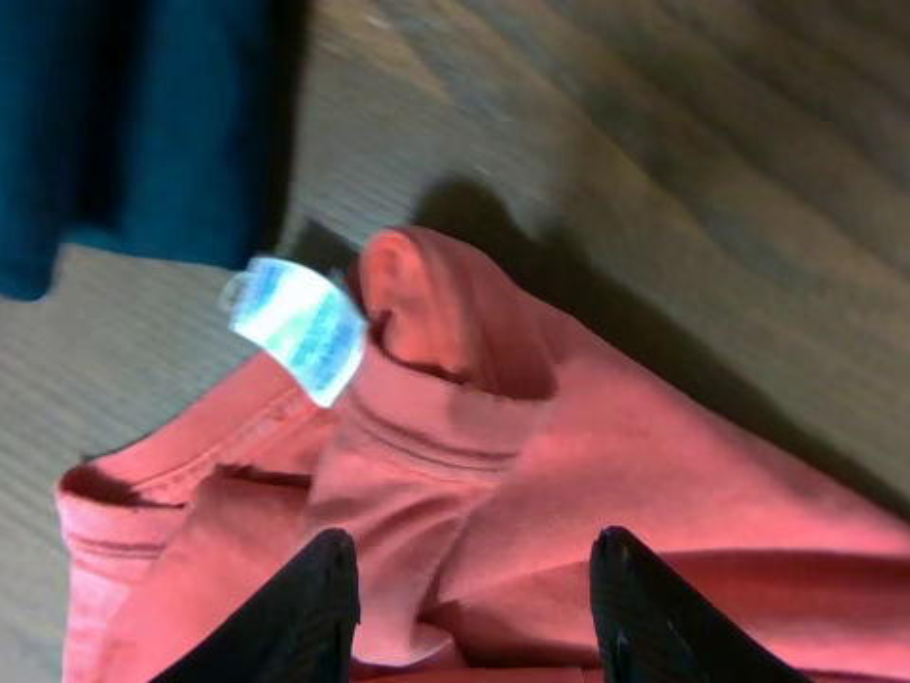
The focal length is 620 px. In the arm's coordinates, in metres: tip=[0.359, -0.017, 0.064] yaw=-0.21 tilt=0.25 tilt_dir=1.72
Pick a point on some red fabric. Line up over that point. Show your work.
Red fabric: pixel (501, 443)
Spot straight below the gripper: (486, 456)
Gap right in the image ≈ 0.003 m
Gap up in the image ≈ 0.003 m
Image right, in the arm's axes = (cos(yaw), sin(yaw)) = (cos(-0.21), sin(-0.21)) = (0.978, -0.208)
Image up, in the arm's axes = (-sin(yaw), cos(yaw)) = (0.208, 0.978)
Move = gap right · image right + gap up · image up = 0.003 · (0.978, -0.208) + 0.003 · (0.208, 0.978) = (0.004, 0.002) m
Target = tip + move = (0.359, -0.017) + (0.004, 0.002) = (0.363, -0.015) m
Distance to move = √(0.004² + 0.002²) = 0.004 m
Lined up before moving (within 0.02 m)? 0.004 < 0.02, so yes
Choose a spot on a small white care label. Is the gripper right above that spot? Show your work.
Small white care label: pixel (294, 315)
Spot straight below the gripper: (486, 456)
Gap right in the image ≈ -0.052 m
Gap up in the image ≈ 0.025 m
Image right, in the arm's axes = (cos(yaw), sin(yaw)) = (cos(-0.21), sin(-0.21)) = (0.978, -0.208)
Image up, in the arm's axes = (-sin(yaw), cos(yaw)) = (0.208, 0.978)
Move = gap right · image right + gap up · image up = -0.052 · (0.978, -0.208) + 0.025 · (0.208, 0.978) = (-0.046, 0.035) m
Target = tip + move = (0.359, -0.017) + (-0.046, 0.035) = (0.313, 0.018) m
Distance to move = √((-0.046)² + 0.035²) = 0.058 m
Lined up (within 0.02 m)? 0.058 ≥ 0.02, so no
